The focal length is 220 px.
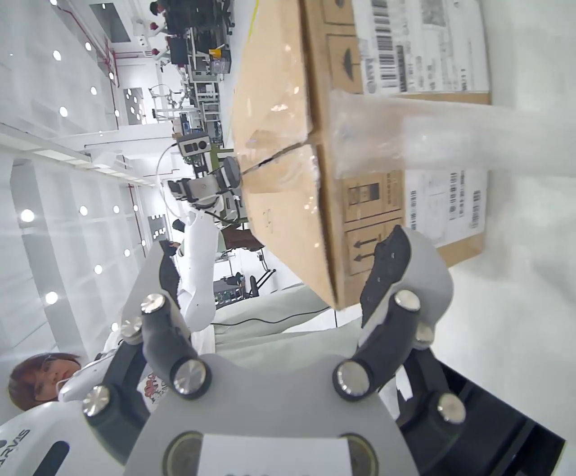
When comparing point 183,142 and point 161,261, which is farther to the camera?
point 183,142

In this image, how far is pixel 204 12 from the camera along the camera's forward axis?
10.453 ft

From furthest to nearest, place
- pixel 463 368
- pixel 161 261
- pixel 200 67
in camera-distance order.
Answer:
pixel 200 67 → pixel 463 368 → pixel 161 261

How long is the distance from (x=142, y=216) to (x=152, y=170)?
1.487m

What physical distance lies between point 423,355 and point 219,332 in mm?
838

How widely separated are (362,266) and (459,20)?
195 mm

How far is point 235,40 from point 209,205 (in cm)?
433.9

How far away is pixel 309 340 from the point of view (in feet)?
2.581

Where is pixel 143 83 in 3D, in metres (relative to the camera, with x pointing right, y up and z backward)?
(-3.724, 4.052, -5.564)

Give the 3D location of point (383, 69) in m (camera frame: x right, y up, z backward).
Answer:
(0.064, 0.100, -0.125)

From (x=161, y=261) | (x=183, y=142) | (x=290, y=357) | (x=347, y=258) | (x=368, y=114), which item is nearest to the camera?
(x=161, y=261)

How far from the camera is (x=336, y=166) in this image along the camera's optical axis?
12.7cm

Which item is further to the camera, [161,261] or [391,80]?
[391,80]

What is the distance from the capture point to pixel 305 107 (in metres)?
0.123

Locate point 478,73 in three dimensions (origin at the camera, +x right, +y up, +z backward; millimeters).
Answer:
(157, 125, -149)

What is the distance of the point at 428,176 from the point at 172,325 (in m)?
0.184

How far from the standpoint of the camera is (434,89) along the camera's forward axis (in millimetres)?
140

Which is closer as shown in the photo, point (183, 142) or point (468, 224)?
point (468, 224)

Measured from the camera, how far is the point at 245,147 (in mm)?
306

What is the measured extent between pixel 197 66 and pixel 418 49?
17.311ft

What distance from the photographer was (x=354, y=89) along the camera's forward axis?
12.2 centimetres

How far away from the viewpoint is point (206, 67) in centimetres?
406.8

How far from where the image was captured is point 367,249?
0.494 ft
